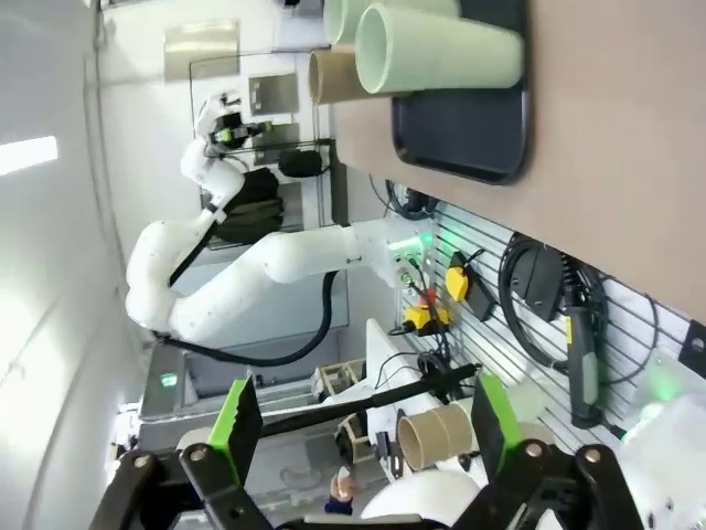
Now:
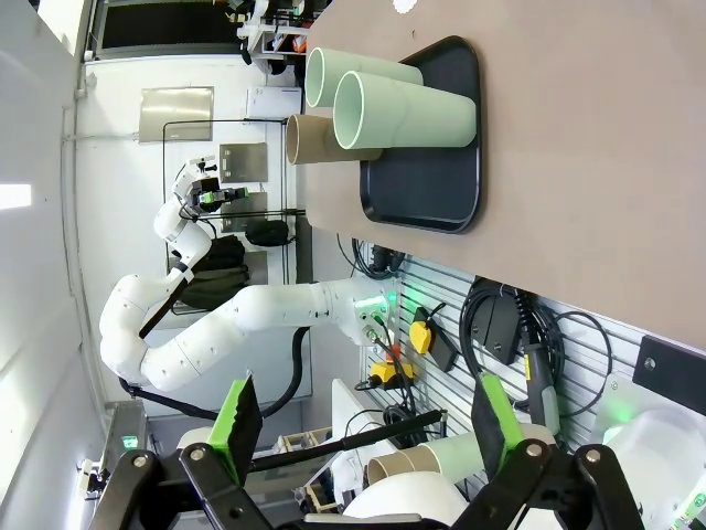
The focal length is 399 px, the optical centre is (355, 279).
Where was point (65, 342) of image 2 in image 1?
[100, 287]
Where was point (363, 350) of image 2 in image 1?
[397, 292]
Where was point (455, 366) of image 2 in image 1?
[492, 316]
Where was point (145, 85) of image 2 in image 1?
[166, 25]
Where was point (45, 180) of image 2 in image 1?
[70, 130]
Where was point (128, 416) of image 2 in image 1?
[166, 355]
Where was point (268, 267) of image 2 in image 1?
[303, 198]
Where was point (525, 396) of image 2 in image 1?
[565, 357]
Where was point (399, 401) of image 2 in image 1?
[434, 346]
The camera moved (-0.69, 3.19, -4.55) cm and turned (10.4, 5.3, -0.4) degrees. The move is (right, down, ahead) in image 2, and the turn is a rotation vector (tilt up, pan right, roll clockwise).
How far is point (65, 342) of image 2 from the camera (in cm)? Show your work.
In image 1: (100, 287)
Lens distortion: too large to triangulate
Estimated depth: about 296.8 cm
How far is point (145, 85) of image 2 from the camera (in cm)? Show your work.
In image 1: (166, 25)
Lens distortion: too large to triangulate
Estimated depth: about 346.5 cm
